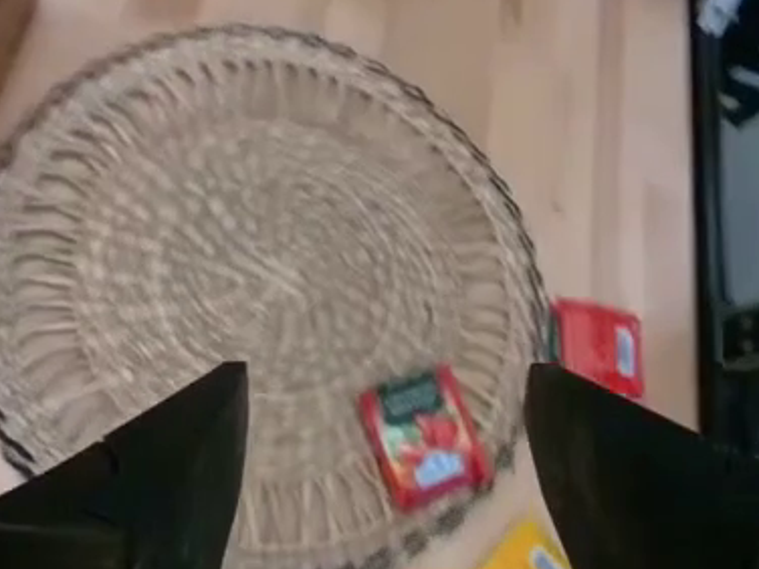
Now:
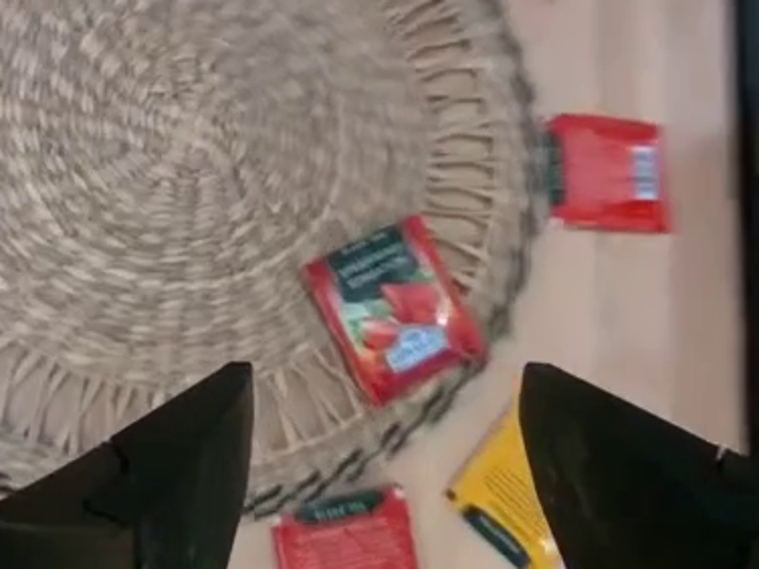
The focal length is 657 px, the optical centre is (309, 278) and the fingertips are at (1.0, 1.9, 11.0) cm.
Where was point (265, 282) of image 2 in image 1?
[325, 401]
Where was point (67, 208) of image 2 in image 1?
[184, 325]
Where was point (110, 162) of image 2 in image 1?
[220, 294]
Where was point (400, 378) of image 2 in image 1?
[424, 492]
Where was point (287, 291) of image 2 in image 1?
[342, 410]
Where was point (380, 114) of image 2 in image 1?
[425, 282]
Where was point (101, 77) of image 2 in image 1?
[222, 230]
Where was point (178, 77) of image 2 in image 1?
[278, 237]
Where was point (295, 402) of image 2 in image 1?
[339, 501]
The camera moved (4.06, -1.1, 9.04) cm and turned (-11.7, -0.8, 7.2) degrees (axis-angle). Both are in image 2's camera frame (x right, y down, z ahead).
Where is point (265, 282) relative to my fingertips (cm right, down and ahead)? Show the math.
In image 1: (325, 401)
Lens distortion: small
Corrected for the turn = (325, 401) rotated by (11.7, 0.8, -7.2) degrees = (341, 262)
Parallax in x = 341 − 265 = 76 px
Pixels from centre = 341 − 309 = 32 px
Depth = (focal length × move right − pixels from centre × move ahead) / parallax = (657 × 4.06 − 32 × 9.04) / 76 = (2667.42 − 289.28) / 76 = 2378.14 / 76 = 31.3 cm
Right of the camera = (x − centre x) × depth / focal length = (265 − 309) × 31.3 / 657 = -2.1 cm
Down from the camera = (y − centre y) × depth / focal length = (282 − 278) × 31.3 / 657 = 0.2 cm
From the fingertips = (right, down, depth) − fingertips = (-2.1, 0.2, 31.3) − (1.0, 1.9, 11.0) = (-3.1, -1.7, 20.3) cm
If I closed now, would that point be between the fingertips? no
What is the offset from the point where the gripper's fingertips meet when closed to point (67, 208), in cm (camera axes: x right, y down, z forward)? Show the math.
In image 1: (184, 325)
Lens distortion: small
Corrected for the turn = (184, 325) rotated by (11.7, 0.8, -7.2) degrees = (191, 205)
Parallax in x = 191 − 67 = 124 px
Pixels from centre = 191 − 309 = -118 px
Depth = (focal length × move right − pixels from centre × move ahead) / parallax = (657 × 4.06 − (-118) × 9.04) / 124 = (2667.42 − (-1066.72)) / 124 = 3734.14 / 124 = 30.1 cm
Right of the camera = (x − centre x) × depth / focal length = (67 − 309) × 30.1 / 657 = -11.1 cm
Down from the camera = (y − centre y) × depth / focal length = (208 − 278) × 30.1 / 657 = -3.2 cm
From the fingertips = (right, down, depth) − fingertips = (-11.1, -3.2, 30.1) − (1.0, 1.9, 11.0) = (-12.1, -5.1, 19.1) cm
If I closed now, would that point be between the fingertips? no
